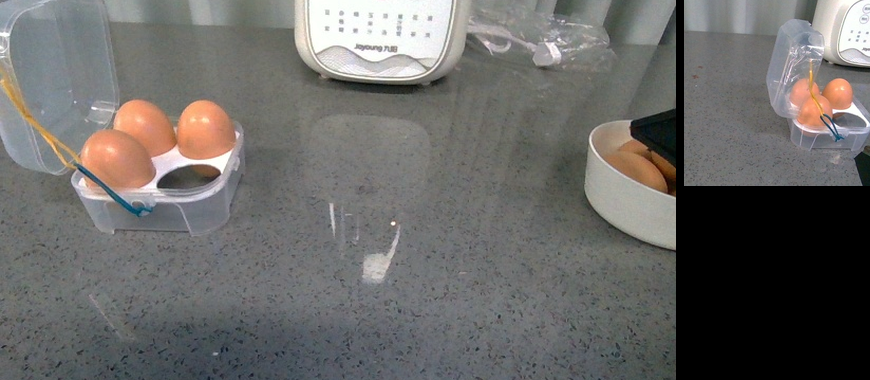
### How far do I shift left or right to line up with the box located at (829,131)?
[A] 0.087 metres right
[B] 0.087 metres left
[A]

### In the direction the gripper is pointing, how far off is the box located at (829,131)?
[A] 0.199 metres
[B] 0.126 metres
[B]

